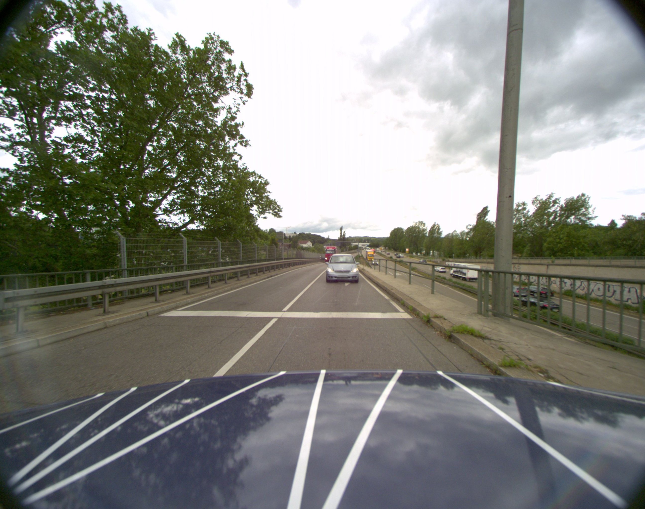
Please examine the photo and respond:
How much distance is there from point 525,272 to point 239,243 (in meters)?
51.0

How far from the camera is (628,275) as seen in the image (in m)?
27.1

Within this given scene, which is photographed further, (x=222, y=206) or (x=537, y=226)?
(x=537, y=226)

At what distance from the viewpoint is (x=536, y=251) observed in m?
60.7

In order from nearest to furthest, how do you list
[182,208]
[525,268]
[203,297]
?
[203,297] < [182,208] < [525,268]

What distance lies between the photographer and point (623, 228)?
3521 cm

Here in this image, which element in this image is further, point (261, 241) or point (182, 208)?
point (261, 241)

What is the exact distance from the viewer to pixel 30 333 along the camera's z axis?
451 centimetres

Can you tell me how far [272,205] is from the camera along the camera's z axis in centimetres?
2030

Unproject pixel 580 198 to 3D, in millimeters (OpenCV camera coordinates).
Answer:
(58181, -13148, 51270)

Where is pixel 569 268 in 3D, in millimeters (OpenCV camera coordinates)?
(37069, 1767, 34108)

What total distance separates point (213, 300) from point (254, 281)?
4345mm

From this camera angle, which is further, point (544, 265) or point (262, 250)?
point (544, 265)

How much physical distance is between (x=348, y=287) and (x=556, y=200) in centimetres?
6938

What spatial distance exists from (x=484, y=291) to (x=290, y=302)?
5568 mm

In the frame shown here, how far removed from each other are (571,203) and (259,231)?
228ft

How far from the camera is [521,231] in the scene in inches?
2406

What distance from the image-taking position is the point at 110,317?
566 cm

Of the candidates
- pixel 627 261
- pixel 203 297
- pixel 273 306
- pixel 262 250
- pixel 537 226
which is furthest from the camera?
pixel 537 226

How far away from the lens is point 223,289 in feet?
32.4

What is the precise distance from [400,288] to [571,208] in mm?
71592

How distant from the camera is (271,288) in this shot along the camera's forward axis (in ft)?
36.0

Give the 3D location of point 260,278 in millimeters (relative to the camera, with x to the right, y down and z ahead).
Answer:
(-3920, 1326, 14086)
